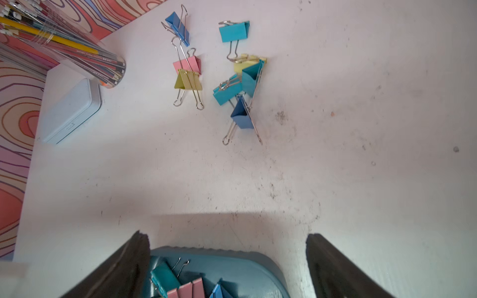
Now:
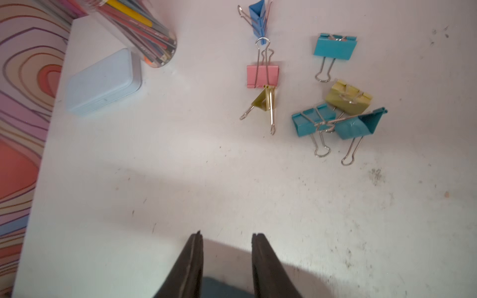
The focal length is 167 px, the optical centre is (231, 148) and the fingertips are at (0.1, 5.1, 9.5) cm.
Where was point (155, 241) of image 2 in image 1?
[122, 230]
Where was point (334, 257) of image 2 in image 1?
[261, 193]
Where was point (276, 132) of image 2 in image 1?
[205, 107]
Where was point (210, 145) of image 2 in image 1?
[157, 135]
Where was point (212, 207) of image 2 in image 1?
[164, 185]
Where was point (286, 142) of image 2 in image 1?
[213, 113]
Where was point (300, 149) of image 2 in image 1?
[224, 114]
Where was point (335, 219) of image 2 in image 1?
[257, 161]
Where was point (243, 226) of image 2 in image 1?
[189, 192]
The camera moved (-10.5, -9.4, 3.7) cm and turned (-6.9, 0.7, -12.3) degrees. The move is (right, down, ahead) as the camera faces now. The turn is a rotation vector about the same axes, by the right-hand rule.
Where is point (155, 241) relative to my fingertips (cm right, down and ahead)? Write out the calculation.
In image 1: (122, 230)
Lens distortion: small
Without the rotation = (122, 230) rotated by (6.9, -0.7, 12.3) degrees = (111, 183)
Disparity in y = 183 − 241 = -58 px
Pixels from centre = 183 − 148 = 35 px
Depth = (focal length × move down − pixels from centre × move ahead) ÷ disparity = (167 × (-9.4) − 35 × 3.7) ÷ (-58) = (-1569.8 − 129.5) ÷ (-58) = -1699.3 ÷ (-58) = 29.3 cm
Right of the camera ≈ -13.2 cm
Down from the camera ≈ 15.2 cm
From the fingertips = (right, down, depth) − fingertips = (-13.2, 15.2, 29.3) − (0.1, 5.1, 9.5) = (-13.3, 10.1, 19.8) cm
Between the fingers? no
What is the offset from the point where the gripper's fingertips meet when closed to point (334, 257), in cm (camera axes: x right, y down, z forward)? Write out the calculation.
In image 1: (261, 193)
Lens distortion: small
Without the rotation = (261, 193) rotated by (6.9, -0.7, 12.3) degrees = (250, 177)
Disparity in x = 250 − 334 = -84 px
Pixels from centre = 250 − 231 = 19 px
Depth = (focal length × move right − pixels from centre × move ahead) ÷ disparity = (167 × (-10.5) − 19 × 3.7) ÷ (-84) = (-1753.5 − 70.3) ÷ (-84) = -1823.8 ÷ (-84) = 21.7 cm
Right of the camera ≈ 13.5 cm
Down from the camera ≈ 13.1 cm
From the fingertips = (right, down, depth) − fingertips = (13.5, 13.1, 21.7) − (0.1, 5.1, 9.5) = (13.4, 8.0, 12.2) cm
Between the fingers? no
